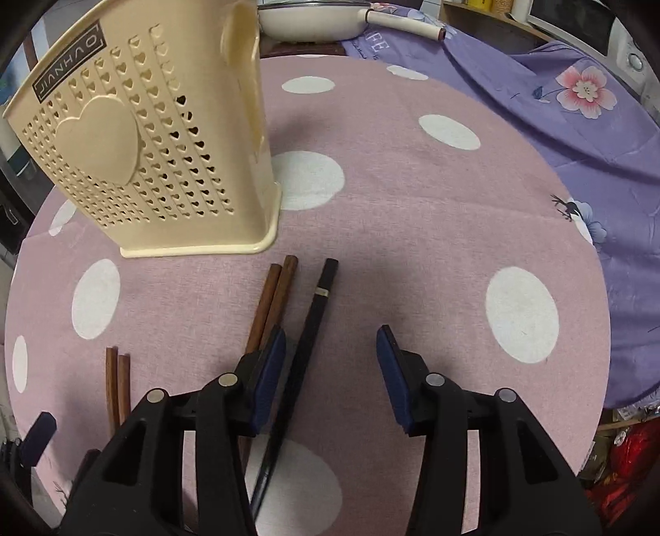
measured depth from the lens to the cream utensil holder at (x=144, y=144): 7.4 cm
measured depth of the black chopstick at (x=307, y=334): 12.5 cm
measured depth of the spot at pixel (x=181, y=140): 7.7 cm
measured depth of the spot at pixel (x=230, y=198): 11.2 cm
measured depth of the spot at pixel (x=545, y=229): 16.4 cm
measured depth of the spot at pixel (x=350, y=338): 12.7 cm
